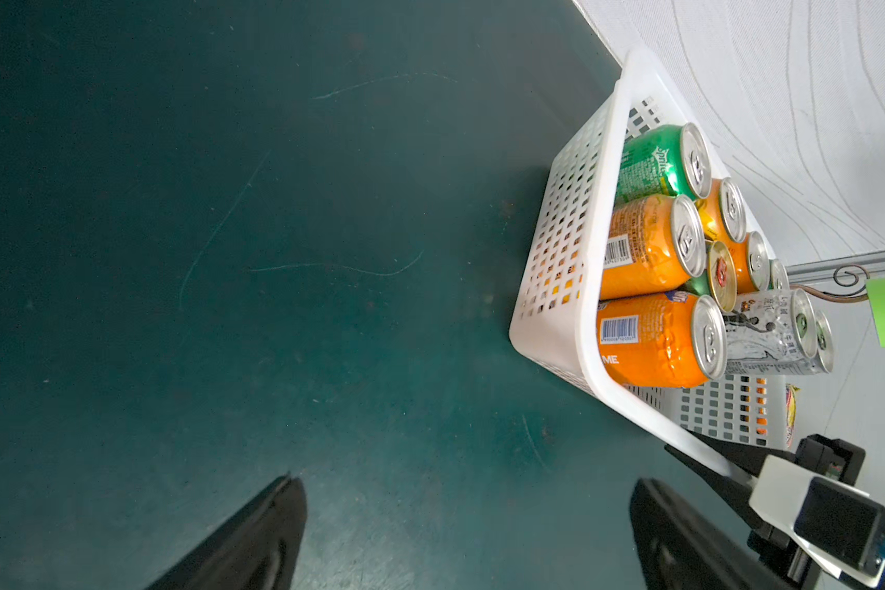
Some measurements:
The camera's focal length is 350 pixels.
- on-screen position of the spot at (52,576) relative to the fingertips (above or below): below
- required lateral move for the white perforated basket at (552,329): right
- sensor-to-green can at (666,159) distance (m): 0.250
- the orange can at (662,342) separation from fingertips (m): 0.187
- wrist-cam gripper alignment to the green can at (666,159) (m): 0.142 to the right and 0.061 up
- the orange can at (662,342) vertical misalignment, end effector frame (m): 0.038 down
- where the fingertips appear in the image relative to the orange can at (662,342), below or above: below
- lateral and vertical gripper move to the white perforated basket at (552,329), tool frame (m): 0.053 to the right and 0.027 down
